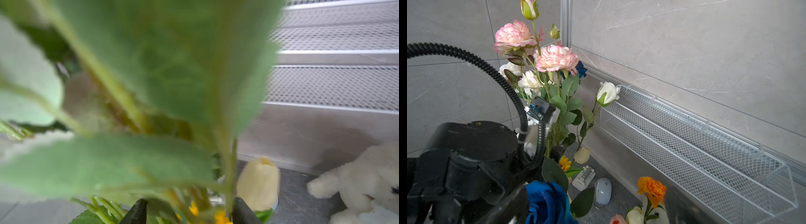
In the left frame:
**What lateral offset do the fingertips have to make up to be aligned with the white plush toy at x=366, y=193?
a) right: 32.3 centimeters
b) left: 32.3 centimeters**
a

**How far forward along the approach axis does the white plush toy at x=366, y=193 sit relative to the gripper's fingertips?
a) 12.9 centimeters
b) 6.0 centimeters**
a

